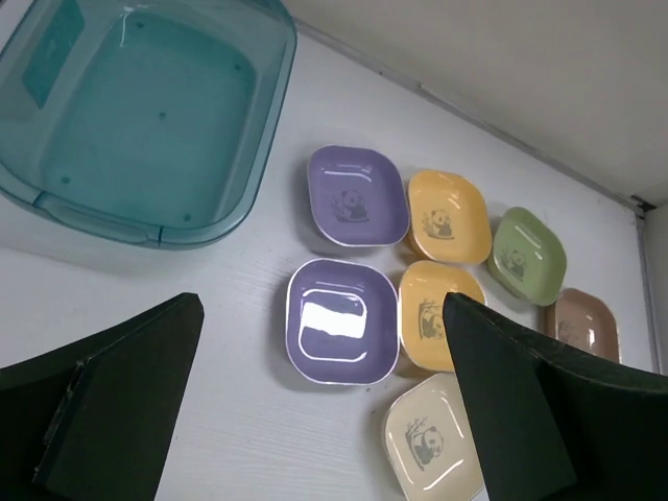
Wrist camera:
Query: Between the bin @ [137, 116] and the spot at pixel [216, 72], how far is it?
Result: about 0.126 metres
Query: the depth at the spot at pixel [620, 91]?
Result: about 0.641 metres
Query: How far is the spot at pixel [620, 91] located from the spot at pixel [263, 299]?
Result: about 0.641 metres
